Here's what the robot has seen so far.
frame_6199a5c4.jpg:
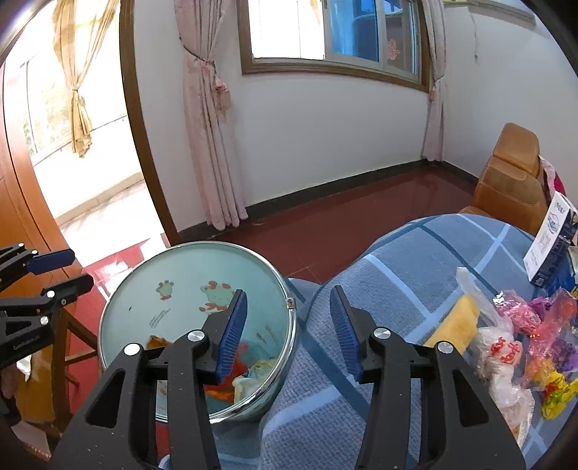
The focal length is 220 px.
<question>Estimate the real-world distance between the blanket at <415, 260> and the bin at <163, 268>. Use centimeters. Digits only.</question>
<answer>31.8</answer>
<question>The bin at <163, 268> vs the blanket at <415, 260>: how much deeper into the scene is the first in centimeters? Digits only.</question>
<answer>5.4</answer>
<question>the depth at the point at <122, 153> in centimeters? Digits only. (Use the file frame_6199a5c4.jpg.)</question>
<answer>199.5</answer>
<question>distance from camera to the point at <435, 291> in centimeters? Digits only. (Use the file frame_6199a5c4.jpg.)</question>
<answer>18.5</answer>
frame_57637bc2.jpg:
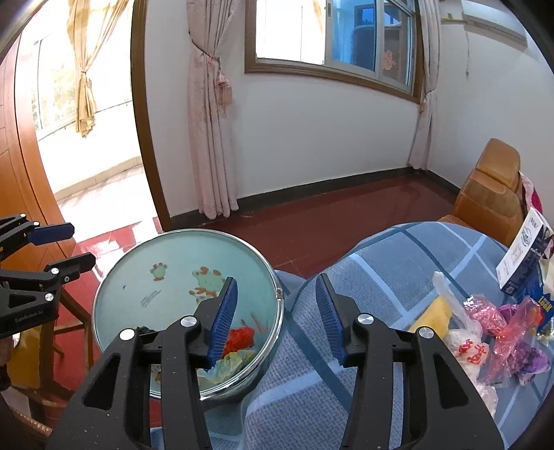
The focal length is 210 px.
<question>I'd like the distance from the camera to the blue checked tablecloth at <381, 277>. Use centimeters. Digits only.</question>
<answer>20.8</answer>
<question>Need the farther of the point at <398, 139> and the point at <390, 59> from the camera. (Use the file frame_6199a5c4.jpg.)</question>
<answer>point at <398, 139></answer>
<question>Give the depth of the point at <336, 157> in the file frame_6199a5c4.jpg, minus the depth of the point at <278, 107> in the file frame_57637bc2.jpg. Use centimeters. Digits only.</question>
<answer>36.1</answer>
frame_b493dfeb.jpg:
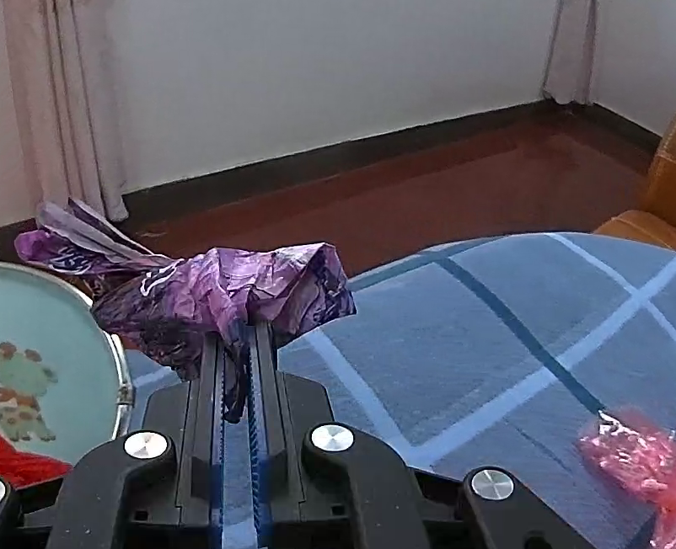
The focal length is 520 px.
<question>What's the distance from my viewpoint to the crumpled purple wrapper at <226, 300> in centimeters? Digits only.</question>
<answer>12.0</answer>
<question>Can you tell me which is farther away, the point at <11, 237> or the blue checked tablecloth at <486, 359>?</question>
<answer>point at <11, 237></answer>
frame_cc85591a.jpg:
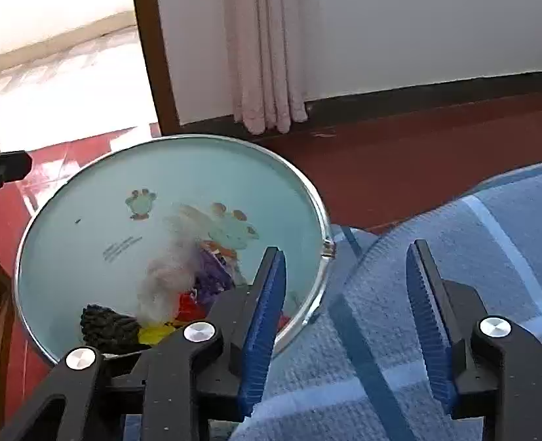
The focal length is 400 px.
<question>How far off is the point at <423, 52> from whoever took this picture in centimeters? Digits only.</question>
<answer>126.8</answer>
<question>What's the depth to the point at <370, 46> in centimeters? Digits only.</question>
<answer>121.7</answer>
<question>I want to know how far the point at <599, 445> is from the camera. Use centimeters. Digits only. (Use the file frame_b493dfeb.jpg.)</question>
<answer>21.8</answer>
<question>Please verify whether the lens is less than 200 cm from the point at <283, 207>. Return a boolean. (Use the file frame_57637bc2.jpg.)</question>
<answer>True</answer>
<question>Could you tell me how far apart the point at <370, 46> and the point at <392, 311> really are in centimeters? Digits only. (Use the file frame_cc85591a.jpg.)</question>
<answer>122.5</answer>
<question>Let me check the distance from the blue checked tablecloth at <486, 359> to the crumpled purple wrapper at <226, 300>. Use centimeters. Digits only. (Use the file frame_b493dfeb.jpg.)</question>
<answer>18.8</answer>
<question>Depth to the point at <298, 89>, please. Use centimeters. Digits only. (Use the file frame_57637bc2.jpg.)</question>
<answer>106.6</answer>
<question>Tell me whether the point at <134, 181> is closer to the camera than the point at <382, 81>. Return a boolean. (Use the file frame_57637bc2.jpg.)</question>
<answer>False</answer>
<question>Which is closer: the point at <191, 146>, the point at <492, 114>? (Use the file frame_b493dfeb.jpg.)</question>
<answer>point at <191, 146></answer>
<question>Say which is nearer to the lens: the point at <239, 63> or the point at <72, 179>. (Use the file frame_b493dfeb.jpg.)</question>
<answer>point at <72, 179></answer>
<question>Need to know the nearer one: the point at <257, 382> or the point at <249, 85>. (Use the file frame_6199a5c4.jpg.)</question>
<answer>point at <257, 382></answer>
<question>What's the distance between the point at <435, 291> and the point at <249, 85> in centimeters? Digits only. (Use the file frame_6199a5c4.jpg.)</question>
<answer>113.9</answer>
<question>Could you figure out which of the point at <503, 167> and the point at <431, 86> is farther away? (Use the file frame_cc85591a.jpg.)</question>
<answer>point at <431, 86></answer>
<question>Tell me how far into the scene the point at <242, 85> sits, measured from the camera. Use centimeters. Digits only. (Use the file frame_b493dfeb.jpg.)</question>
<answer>130.1</answer>
